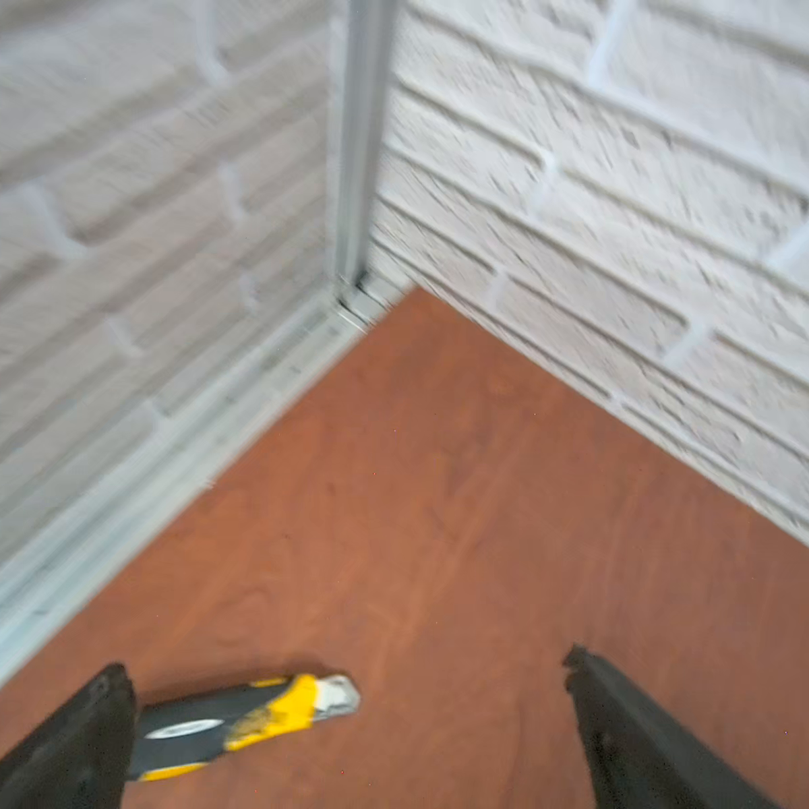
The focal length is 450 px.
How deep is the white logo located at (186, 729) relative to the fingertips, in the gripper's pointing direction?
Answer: 3.8 inches.
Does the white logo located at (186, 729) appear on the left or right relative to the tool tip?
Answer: Confirmed: left.
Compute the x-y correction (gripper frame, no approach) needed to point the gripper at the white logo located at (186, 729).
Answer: Move 3.9 inches left and 7.1 inches down.
